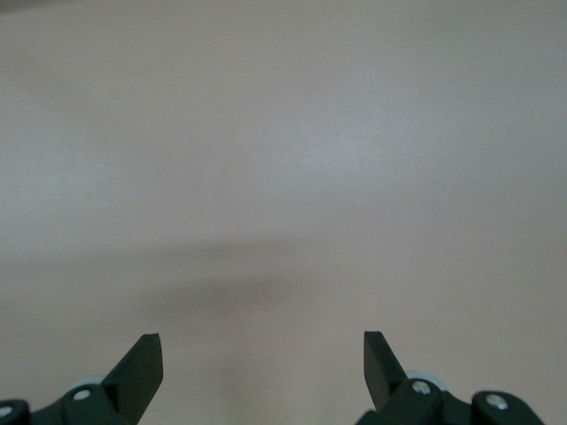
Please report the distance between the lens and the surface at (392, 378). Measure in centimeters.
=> 11.4 centimeters.
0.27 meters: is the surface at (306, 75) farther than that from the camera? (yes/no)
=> Yes.
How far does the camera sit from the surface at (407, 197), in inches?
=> 24.5 inches.
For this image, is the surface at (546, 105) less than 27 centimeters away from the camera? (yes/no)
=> No.
